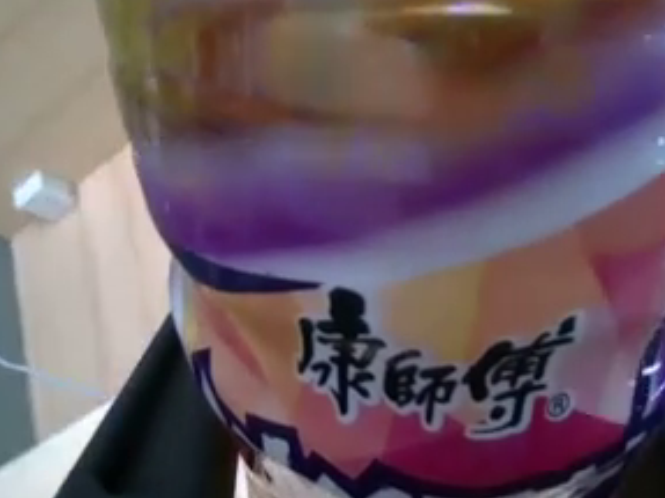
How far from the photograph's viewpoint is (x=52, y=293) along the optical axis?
1.493 meters

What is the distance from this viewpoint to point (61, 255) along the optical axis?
1515 millimetres

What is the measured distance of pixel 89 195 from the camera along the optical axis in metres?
1.526

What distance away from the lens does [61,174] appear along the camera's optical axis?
149.0 centimetres

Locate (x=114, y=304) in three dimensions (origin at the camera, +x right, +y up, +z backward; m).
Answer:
(-0.387, -0.102, -1.388)

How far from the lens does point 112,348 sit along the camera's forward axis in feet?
4.450

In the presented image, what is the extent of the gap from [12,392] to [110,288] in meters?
0.263

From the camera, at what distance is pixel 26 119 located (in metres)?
1.370

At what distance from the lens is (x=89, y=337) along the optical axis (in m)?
1.400

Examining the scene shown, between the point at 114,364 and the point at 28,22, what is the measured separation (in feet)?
1.877

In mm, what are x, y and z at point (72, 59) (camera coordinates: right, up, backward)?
(-425, 312, -1301)

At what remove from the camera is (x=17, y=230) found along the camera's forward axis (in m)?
1.576

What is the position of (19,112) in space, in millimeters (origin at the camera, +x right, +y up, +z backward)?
(-534, 233, -1353)

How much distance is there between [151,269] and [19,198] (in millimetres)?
326

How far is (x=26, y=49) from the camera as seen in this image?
4.154 ft
